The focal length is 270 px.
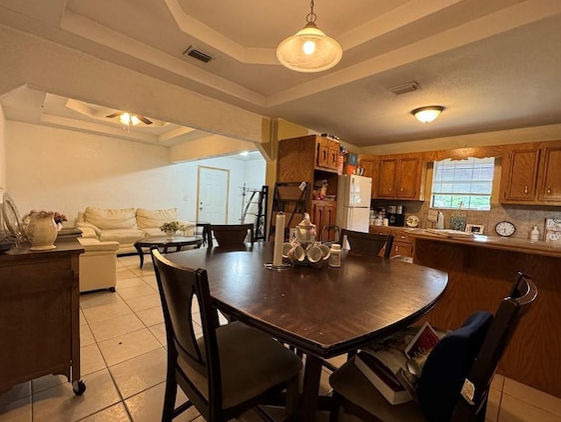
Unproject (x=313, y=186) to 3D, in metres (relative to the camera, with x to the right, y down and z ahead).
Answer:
(0.49, -0.36, 3.99)

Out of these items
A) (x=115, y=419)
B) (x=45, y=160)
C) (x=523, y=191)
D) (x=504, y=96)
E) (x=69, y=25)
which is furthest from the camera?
(x=45, y=160)

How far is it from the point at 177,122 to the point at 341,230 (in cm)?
214

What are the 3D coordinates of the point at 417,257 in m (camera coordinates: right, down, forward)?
(1.24, 0.42, 2.48)

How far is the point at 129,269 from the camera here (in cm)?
434

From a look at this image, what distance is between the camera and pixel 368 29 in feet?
6.90

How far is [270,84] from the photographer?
300cm

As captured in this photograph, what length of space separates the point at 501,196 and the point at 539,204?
40cm

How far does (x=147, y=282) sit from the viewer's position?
12.3ft

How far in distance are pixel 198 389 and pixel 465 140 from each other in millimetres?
5091

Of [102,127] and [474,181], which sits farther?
[102,127]

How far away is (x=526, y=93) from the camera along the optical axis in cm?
282

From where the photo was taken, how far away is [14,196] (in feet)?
15.8

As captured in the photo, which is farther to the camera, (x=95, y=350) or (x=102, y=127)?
(x=102, y=127)

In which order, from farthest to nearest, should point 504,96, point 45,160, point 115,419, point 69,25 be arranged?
1. point 45,160
2. point 504,96
3. point 69,25
4. point 115,419

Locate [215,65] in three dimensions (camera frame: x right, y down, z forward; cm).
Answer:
(-65, -143, 261)

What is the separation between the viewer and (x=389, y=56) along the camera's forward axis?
7.51ft

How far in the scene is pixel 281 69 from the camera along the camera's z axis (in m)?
2.64

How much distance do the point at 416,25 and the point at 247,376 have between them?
7.92 feet

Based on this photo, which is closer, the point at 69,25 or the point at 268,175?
the point at 69,25

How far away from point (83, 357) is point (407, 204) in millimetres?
5111

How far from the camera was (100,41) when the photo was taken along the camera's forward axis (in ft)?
6.83

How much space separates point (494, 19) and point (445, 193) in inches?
130
